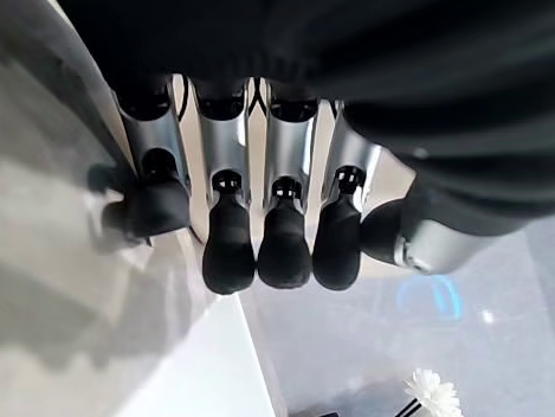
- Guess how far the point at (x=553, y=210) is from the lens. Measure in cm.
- 7.2 cm
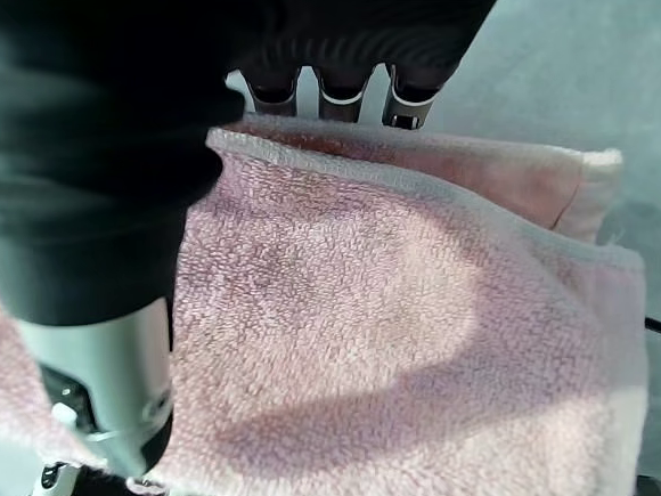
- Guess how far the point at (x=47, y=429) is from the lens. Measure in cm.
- 10.5 cm
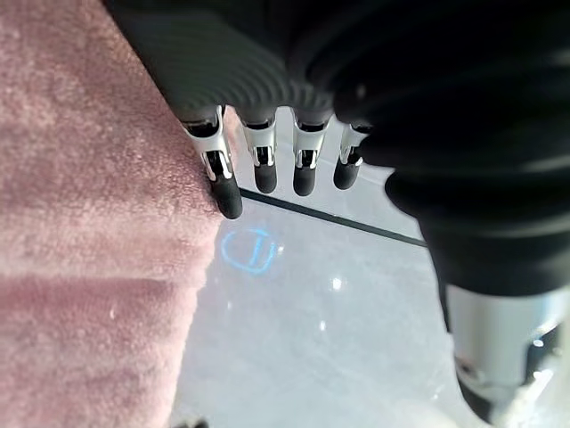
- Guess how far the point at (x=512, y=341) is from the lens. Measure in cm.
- 8.1 cm
